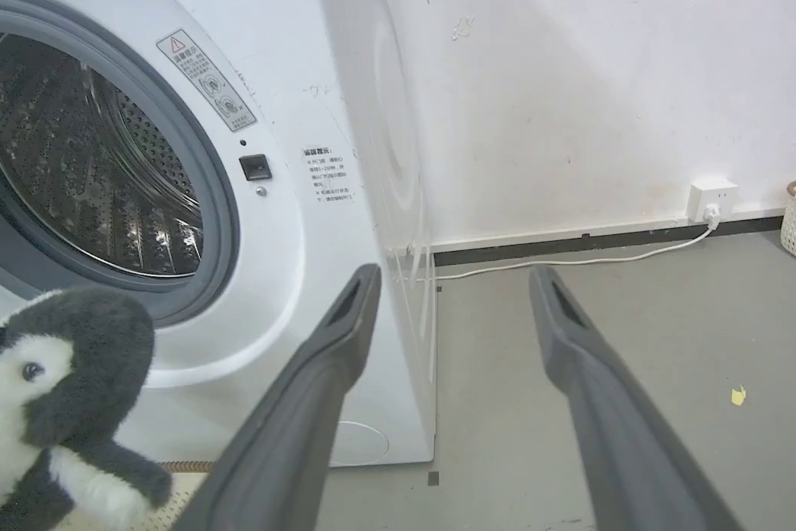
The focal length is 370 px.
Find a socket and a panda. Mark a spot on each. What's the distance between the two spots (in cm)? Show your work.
Socket: at (711, 191), depth ≈ 85.3 cm
Panda: at (53, 376), depth ≈ 23.9 cm
Gap across the image ≈ 92.1 cm
Depth gap = 85.3 − 23.9 = 61.4 cm
Straight-line distance = √(gap across the image² + depth gap²) = √(92.1² + 61.4²) = 110.7 cm
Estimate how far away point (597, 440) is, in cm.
6.9
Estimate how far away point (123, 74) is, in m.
0.280
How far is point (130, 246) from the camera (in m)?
0.516
